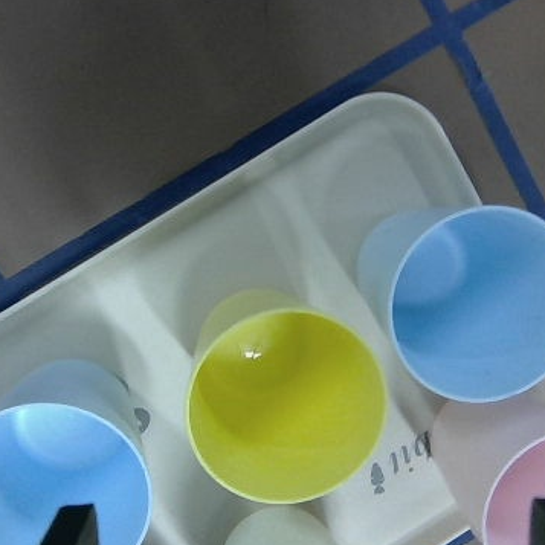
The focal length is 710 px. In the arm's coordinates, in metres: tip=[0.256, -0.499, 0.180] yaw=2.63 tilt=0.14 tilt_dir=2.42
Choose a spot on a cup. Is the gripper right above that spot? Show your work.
Cup: pixel (58, 443)
Spot straight below the gripper: (233, 333)
Error right in the image ≈ -0.083 m
Error up in the image ≈ -0.049 m
Image right, in the arm's axes = (cos(yaw), sin(yaw)) = (cos(2.63), sin(2.63)) = (-0.872, 0.490)
Image up, in the arm's axes = (-sin(yaw), cos(yaw)) = (-0.490, -0.872)
Move = error right * image right + error up * image up = -0.083 * (-0.872, 0.490) + (-0.049) * (-0.490, -0.872) = (0.096, 0.002) m
Target = tip + move = (0.256, -0.499) + (0.096, 0.002) = (0.352, -0.497) m
Distance to move = sqrt(0.096^2 + 0.002^2) = 0.096 m
Lined up (within 0.02 m)? 0.096 >= 0.02, so no
